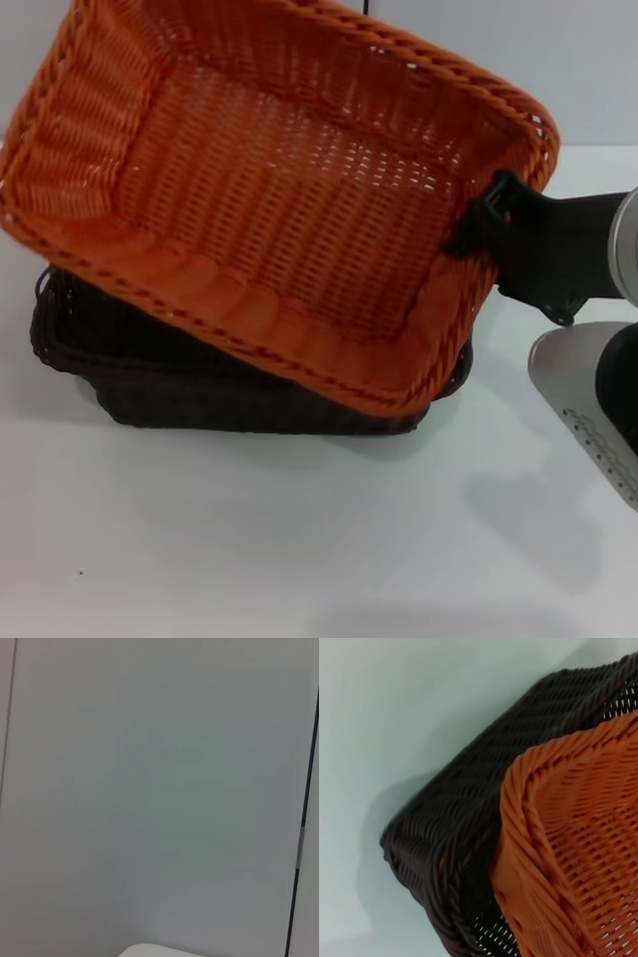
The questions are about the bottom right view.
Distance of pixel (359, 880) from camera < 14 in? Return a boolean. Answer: true
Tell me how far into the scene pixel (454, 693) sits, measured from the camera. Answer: 30.4 cm
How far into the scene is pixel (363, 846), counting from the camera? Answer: 28.0 cm
